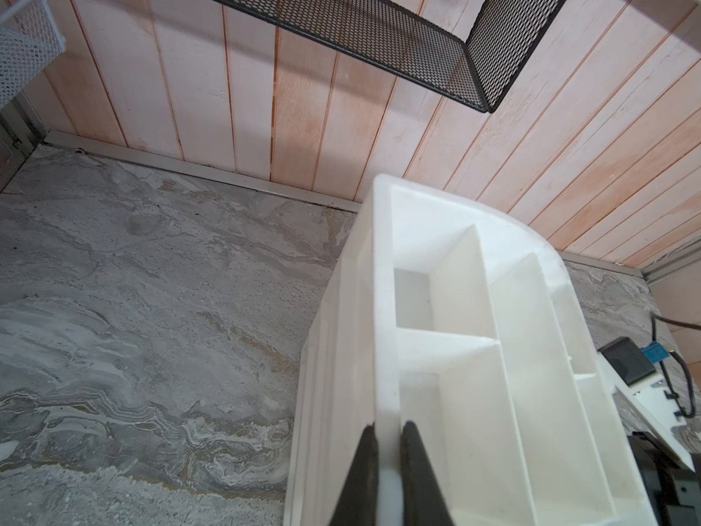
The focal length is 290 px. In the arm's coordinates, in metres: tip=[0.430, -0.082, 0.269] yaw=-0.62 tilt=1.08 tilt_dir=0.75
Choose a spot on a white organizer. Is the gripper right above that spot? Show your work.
White organizer: at (448, 340)
Where the gripper would land: (303, 461)
Gap right in the picture ~ 0.043 m
Gap up in the picture ~ 0.046 m
Picture right, in the arm's axes = (cos(yaw), sin(yaw)) = (cos(-0.62), sin(-0.62)) = (0.814, -0.581)
Picture up, in the arm's axes = (-sin(yaw), cos(yaw)) = (0.581, 0.814)
Move = gap right * picture right + gap up * picture up = 0.043 * (0.814, -0.581) + 0.046 * (0.581, 0.814) = (0.062, 0.012) m
New position = tip + move = (0.430, -0.082) + (0.062, 0.012) = (0.492, -0.070) m
Length of the move = sqrt(0.062**2 + 0.012**2) = 0.063 m
Lined up (within 0.02 m)? 0.063 >= 0.02, so no
